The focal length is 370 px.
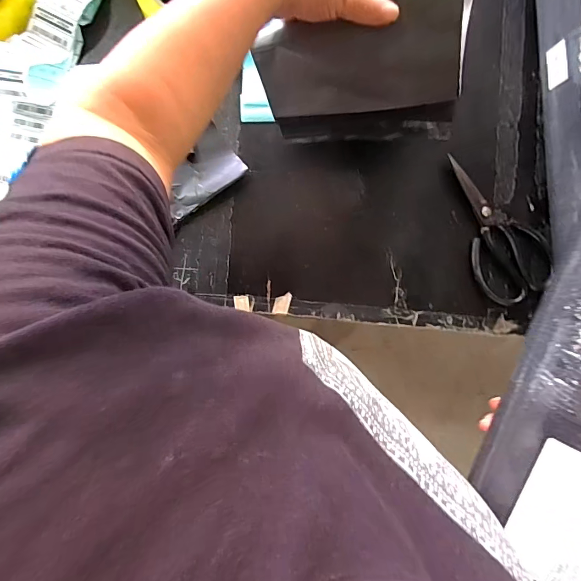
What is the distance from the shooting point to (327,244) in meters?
0.522

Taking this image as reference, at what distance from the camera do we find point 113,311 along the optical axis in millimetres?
132

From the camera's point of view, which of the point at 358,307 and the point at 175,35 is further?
the point at 358,307

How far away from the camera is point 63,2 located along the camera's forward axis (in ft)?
1.501

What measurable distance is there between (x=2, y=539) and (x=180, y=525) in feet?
0.156

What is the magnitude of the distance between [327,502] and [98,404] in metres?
0.114

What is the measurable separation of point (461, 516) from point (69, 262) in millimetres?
271

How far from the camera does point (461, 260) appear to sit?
53.3cm

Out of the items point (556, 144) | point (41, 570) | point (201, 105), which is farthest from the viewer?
point (556, 144)

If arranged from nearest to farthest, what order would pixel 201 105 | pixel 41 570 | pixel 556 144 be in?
pixel 41 570 → pixel 201 105 → pixel 556 144

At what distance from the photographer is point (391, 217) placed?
528 mm

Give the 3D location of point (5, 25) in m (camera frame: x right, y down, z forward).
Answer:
(-0.411, -0.385, 0.451)

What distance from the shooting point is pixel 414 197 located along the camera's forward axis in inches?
20.65

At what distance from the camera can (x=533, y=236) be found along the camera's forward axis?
524 mm

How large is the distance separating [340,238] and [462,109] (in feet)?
0.803

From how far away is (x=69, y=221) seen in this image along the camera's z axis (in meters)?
0.156

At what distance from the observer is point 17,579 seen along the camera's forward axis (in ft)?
0.282

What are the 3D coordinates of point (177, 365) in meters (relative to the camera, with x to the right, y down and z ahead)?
(-0.047, 0.030, 0.149)

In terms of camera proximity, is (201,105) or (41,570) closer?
(41,570)

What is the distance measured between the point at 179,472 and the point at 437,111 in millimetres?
421

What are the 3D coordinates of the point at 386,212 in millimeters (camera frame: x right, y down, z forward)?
(129, -114, 527)

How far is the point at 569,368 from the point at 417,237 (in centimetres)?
26.4

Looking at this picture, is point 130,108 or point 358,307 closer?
point 130,108
